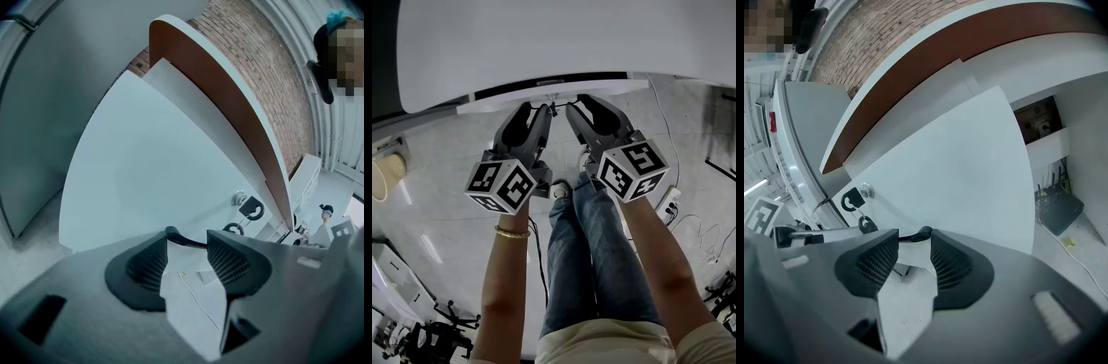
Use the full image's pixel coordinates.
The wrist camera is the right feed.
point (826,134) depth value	41.7 cm
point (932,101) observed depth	12.0 cm
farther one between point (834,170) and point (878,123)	point (834,170)
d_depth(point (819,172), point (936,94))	24.5 cm
